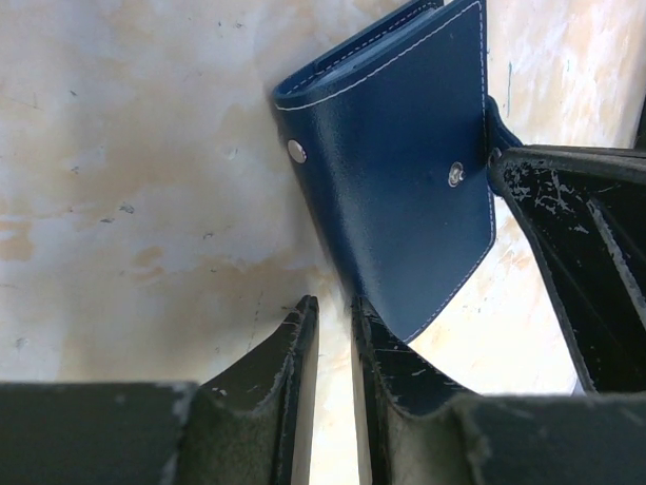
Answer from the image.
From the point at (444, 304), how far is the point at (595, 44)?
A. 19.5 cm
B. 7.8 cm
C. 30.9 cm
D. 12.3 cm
A
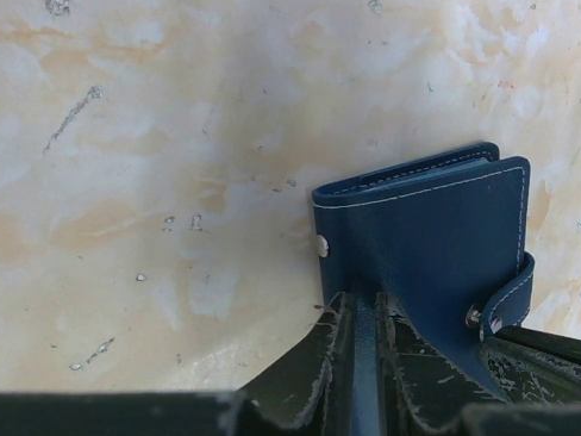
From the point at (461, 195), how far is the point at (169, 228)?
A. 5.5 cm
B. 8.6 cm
B
